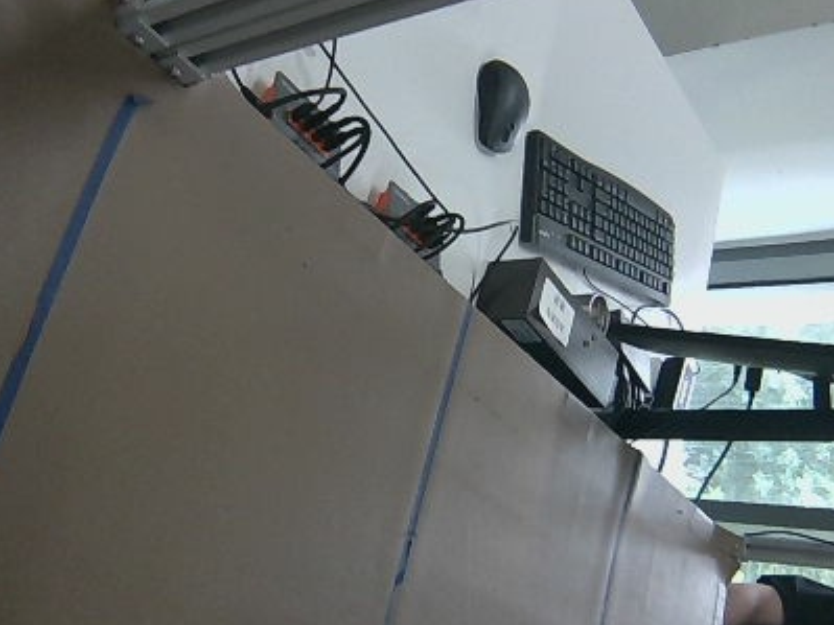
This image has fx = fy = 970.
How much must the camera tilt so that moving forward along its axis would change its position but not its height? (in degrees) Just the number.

35

